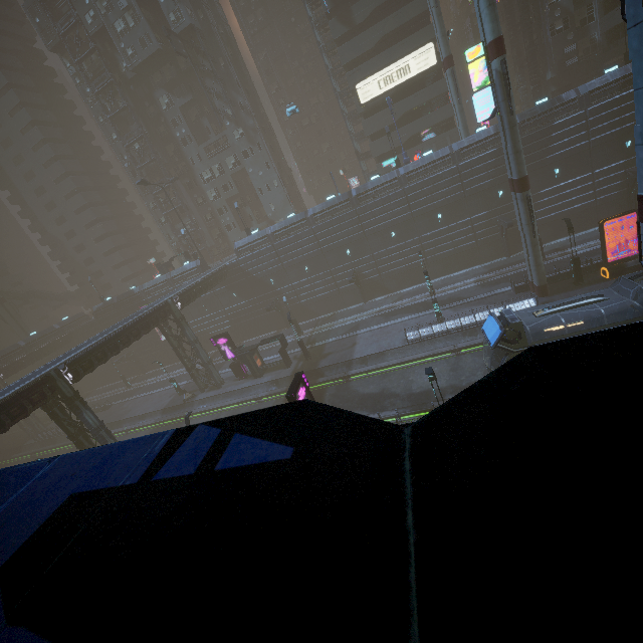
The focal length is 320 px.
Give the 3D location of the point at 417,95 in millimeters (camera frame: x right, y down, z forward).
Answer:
(12740, -29948, 42688)

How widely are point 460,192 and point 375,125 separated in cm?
1758

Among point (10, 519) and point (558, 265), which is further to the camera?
point (558, 265)

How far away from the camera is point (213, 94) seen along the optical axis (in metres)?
47.6

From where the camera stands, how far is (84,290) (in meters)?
71.3

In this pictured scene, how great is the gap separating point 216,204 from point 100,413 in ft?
127

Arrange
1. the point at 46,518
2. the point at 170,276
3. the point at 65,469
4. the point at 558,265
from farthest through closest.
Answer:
the point at 170,276 → the point at 558,265 → the point at 65,469 → the point at 46,518

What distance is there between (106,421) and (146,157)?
42762 mm

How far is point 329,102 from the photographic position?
67.3m

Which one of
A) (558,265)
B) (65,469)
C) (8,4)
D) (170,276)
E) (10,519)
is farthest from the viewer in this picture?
(8,4)

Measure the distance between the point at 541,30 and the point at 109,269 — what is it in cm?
8024

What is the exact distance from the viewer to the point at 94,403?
54500 millimetres

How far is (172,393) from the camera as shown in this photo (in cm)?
4362

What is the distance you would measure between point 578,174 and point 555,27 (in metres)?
18.8

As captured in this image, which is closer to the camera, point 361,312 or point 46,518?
point 46,518

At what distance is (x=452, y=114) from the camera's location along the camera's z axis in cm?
4281

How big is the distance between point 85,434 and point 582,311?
118ft

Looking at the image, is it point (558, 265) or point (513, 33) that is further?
point (513, 33)

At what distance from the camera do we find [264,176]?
2104 inches

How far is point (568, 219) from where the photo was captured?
2541 cm

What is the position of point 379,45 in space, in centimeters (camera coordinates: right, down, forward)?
(760, -3627, 4228)

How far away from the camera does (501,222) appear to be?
116ft

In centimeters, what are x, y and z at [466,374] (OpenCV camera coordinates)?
(1107, 402, 2452)
